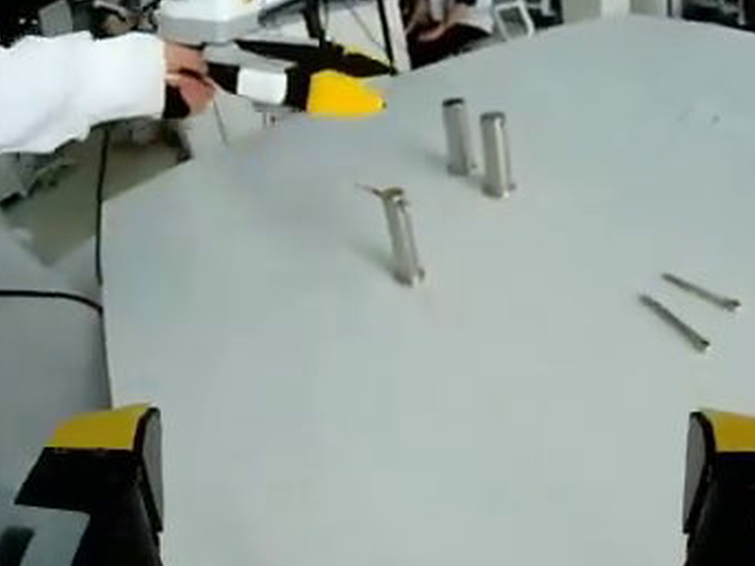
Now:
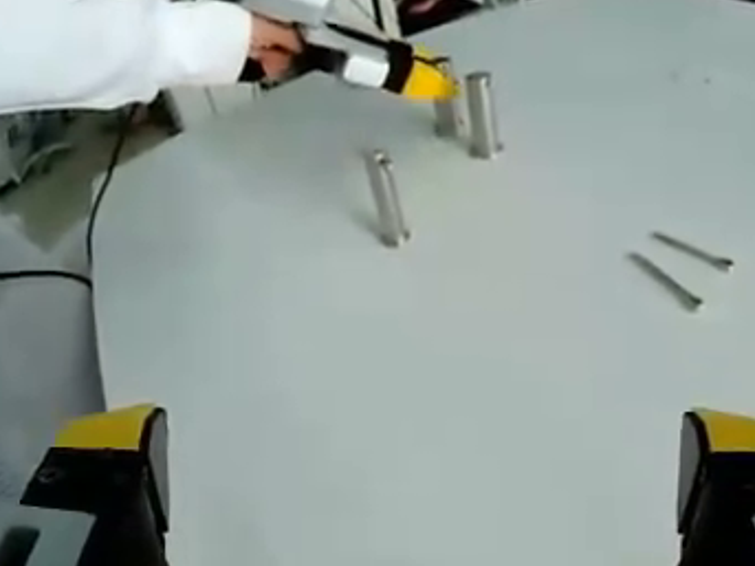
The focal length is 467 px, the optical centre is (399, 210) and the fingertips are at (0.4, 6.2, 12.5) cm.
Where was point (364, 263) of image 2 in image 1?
[376, 299]
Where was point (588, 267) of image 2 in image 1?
[599, 308]
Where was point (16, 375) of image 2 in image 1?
[22, 394]
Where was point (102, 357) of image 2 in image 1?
[112, 385]
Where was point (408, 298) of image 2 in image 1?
[419, 334]
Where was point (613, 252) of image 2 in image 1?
[622, 293]
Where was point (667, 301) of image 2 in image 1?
[675, 342]
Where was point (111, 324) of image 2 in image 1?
[121, 351]
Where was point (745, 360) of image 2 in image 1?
[749, 397]
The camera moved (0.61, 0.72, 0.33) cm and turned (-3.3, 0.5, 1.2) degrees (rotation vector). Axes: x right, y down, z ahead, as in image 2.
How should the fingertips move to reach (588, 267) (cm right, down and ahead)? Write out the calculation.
Match in image 1: (599, 308)
Lens distortion: too large to triangulate
Depth ≈ 23.8 cm
Right of the camera ≈ 10.3 cm
Down from the camera ≈ 3.1 cm
Offset = (right, down, depth) - fingertips = (10.3, 3.1, 23.8) - (0.4, 6.2, 12.5) = (9.9, -3.1, 11.3) cm
Between the fingers? no
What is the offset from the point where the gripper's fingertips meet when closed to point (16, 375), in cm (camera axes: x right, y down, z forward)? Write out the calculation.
Match in image 1: (22, 394)
Lens distortion: too large to triangulate
Depth ≈ 20.2 cm
Right of the camera ≈ -23.8 cm
Down from the camera ≈ 10.3 cm
Offset = (right, down, depth) - fingertips = (-23.8, 10.3, 20.2) - (0.4, 6.2, 12.5) = (-24.2, 4.1, 7.7) cm
Between the fingers? no
